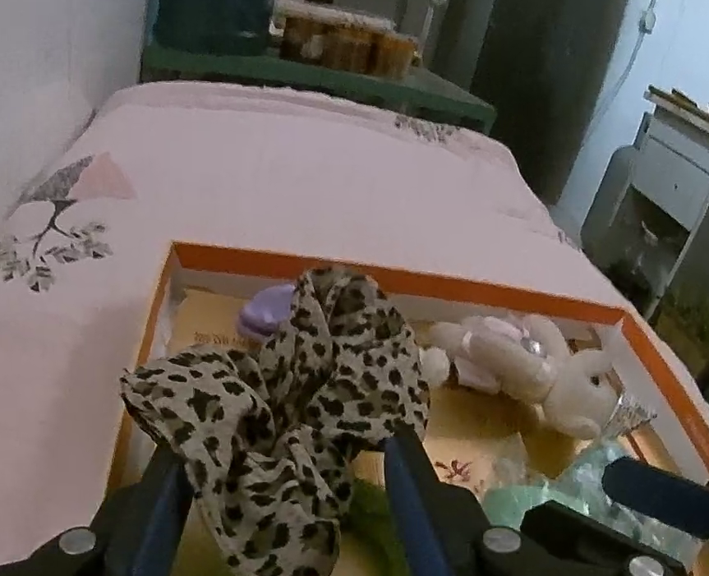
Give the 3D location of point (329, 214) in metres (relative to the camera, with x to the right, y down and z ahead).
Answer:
(-0.019, -0.058, 0.390)

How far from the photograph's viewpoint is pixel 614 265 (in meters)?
1.573

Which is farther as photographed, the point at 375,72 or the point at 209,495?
the point at 375,72

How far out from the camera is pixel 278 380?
0.148 metres

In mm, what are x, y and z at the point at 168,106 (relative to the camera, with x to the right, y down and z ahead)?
(-212, -217, 537)

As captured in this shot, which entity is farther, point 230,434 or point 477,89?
point 477,89

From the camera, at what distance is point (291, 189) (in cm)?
41.3

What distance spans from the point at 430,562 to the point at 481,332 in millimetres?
172

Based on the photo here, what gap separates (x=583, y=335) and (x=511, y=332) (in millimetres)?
103

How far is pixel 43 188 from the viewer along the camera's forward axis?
1.085ft

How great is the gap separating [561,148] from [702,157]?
1.235 meters

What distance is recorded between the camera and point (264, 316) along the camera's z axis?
0.730 feet

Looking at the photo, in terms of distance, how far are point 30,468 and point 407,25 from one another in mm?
2420

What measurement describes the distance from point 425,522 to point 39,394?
0.570 ft

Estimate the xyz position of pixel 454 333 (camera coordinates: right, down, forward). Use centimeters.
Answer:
(5.1, 2.3, 25.3)

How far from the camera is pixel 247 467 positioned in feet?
0.377

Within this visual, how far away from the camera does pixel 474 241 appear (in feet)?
1.387

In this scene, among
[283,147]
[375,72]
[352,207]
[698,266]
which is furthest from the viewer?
[698,266]

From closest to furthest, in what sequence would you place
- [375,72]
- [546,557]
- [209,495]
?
[546,557] < [209,495] < [375,72]

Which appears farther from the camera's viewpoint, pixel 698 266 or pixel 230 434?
pixel 698 266

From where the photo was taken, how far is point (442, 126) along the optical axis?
26.35 inches

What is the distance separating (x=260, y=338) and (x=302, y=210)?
0.184m

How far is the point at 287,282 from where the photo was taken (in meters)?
0.261
